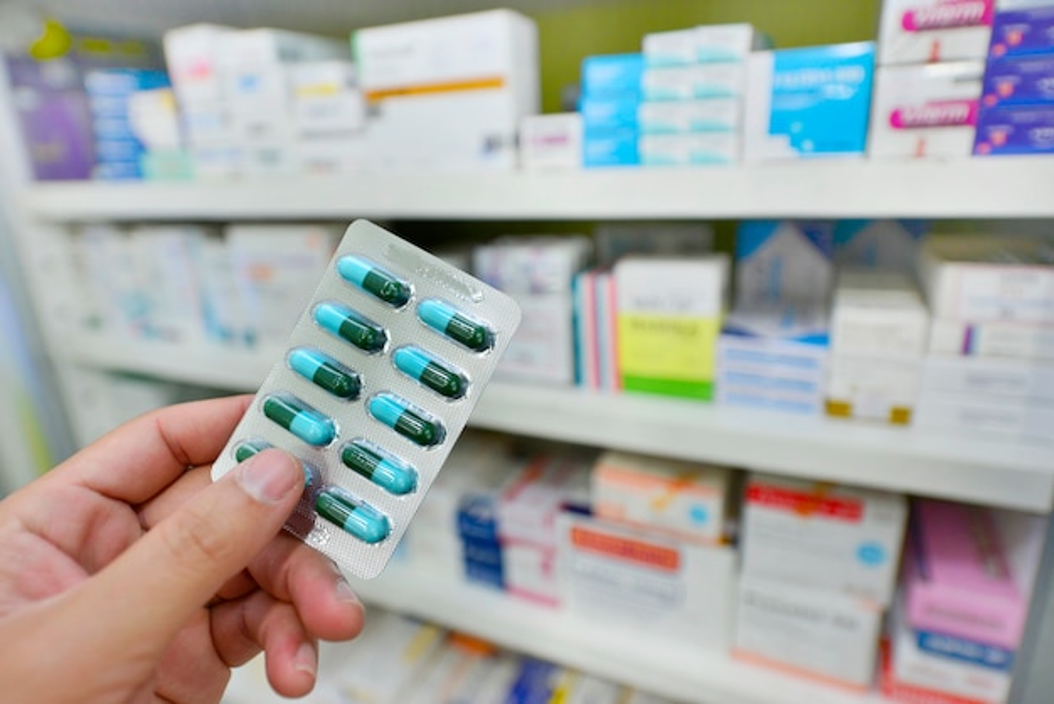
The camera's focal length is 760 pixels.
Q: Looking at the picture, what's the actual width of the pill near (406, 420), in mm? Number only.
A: 7
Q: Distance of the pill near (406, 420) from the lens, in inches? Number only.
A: 8.2
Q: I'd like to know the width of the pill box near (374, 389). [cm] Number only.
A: 5.4
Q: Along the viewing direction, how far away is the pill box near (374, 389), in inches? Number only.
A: 8.5
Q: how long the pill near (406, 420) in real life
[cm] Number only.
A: 2.2
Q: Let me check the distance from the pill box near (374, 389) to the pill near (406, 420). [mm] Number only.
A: 14
